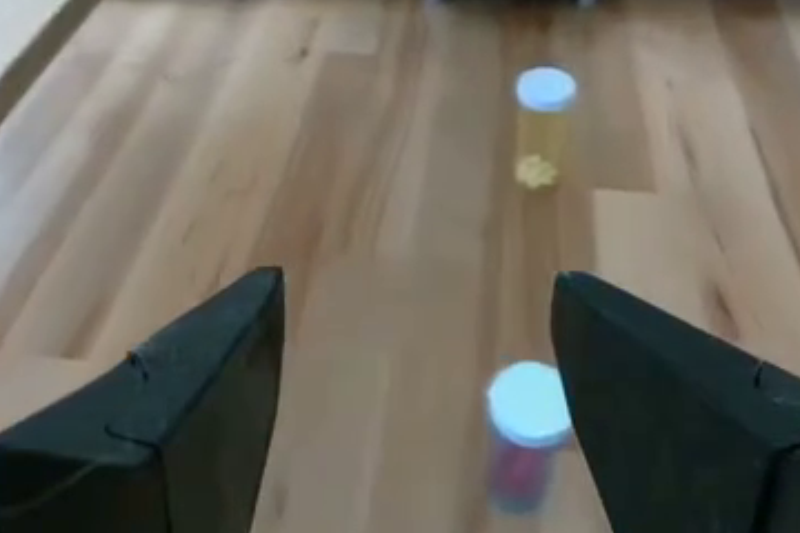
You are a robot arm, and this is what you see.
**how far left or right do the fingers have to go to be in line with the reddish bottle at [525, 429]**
right 3.7 cm

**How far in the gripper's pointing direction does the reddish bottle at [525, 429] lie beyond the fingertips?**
8.2 cm

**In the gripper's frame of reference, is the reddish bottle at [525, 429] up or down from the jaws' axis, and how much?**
down 9.0 cm

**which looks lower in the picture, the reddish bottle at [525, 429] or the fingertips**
the reddish bottle at [525, 429]

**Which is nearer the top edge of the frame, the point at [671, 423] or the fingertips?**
the fingertips

